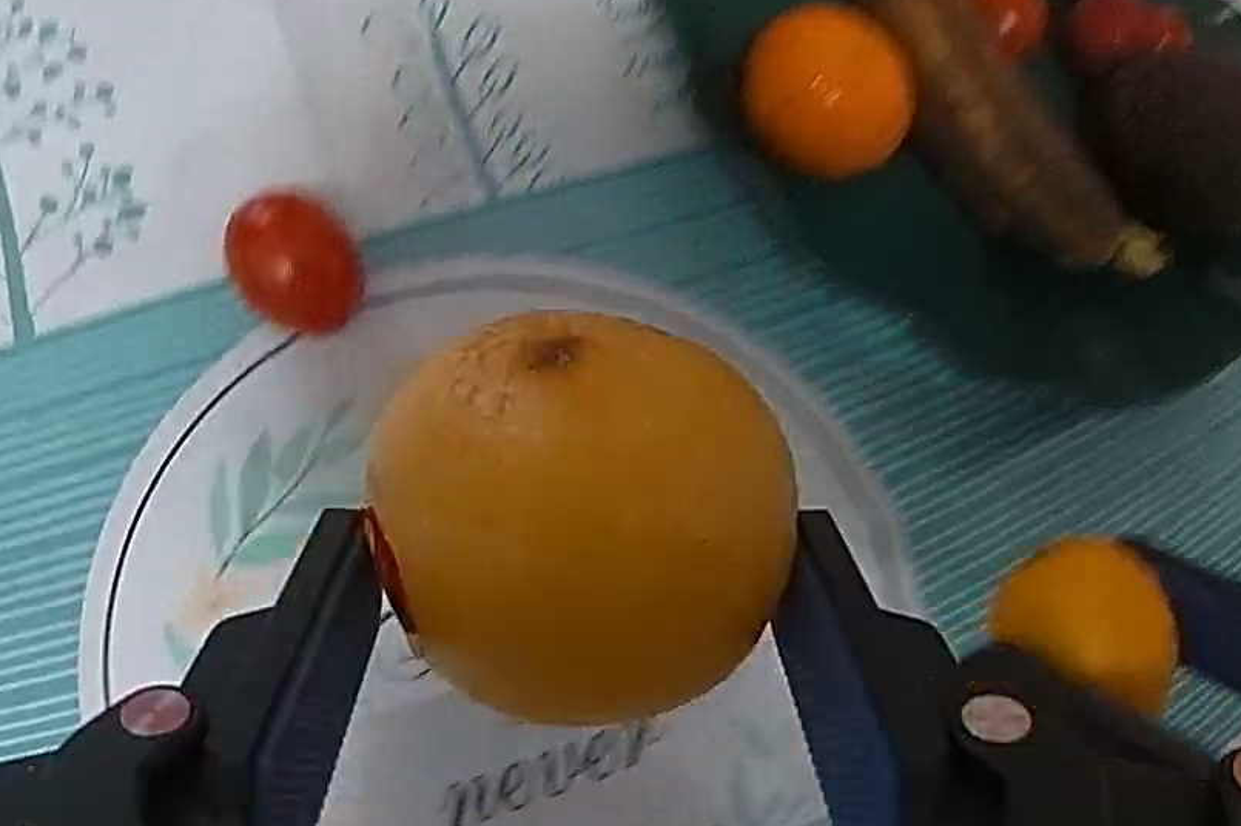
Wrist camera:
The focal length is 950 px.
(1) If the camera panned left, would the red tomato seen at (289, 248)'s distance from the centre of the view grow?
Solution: no
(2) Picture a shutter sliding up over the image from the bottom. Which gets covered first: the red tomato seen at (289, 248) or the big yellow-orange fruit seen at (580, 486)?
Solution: the big yellow-orange fruit
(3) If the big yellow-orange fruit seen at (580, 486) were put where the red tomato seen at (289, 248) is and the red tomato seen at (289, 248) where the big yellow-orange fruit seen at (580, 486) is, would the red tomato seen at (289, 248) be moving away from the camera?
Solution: no
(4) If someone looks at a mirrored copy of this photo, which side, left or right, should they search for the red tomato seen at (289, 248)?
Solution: right
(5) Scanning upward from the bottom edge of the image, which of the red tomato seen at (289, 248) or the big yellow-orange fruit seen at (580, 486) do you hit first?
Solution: the big yellow-orange fruit
